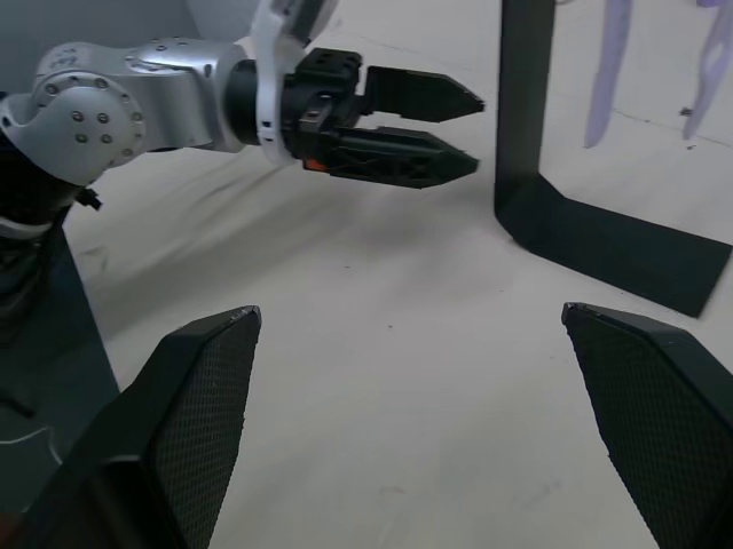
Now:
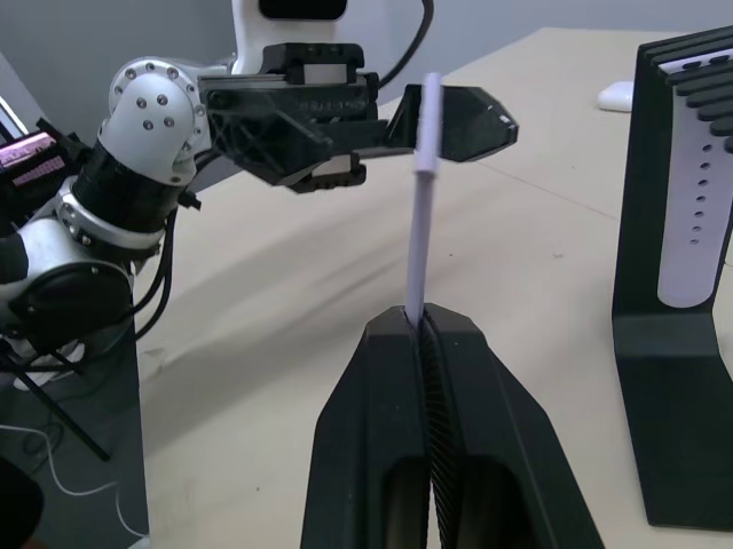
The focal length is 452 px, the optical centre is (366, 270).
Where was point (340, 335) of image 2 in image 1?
[294, 215]
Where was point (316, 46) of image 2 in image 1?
moved
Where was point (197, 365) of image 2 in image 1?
[145, 258]
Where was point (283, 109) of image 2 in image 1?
moved
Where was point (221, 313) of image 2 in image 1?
[163, 211]
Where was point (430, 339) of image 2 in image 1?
on the gripper
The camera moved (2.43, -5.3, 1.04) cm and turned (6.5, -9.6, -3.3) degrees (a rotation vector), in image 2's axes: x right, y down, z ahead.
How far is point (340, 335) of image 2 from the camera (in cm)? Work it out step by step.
Match in image 1: (294, 215)
Lens distortion: small
With the camera's turn undone = (294, 215) rotated by (-6.5, 9.6, 3.3) degrees = (372, 265)
Shift in y = 265 - 335 = -70 px
Pixels from centre = 265 - 270 = -5 px
Depth = (focal length * move down - pixels from centre * move ahead) / shift = (452 * (-5.3) - (-5) * 1.04) / (-70) = (-2395.6 - (-5.2)) / (-70) = -2390.4 / (-70) = 34.1 cm
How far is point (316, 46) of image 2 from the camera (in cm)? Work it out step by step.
Match in image 1: it moved, so can't triangulate
Depth by eye ≈ 19.1 cm
